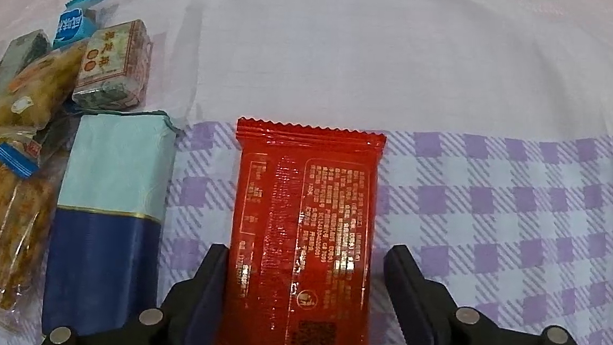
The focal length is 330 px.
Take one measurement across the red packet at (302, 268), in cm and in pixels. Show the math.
True size ~ 4.7 cm
Endpoints: (229, 260), (369, 277)
Apparent size = sqrt((369 - 229)**2 + (277 - 260)**2) = 141 px
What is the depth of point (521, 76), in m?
0.157
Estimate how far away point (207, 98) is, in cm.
14.7
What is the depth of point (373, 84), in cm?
15.1
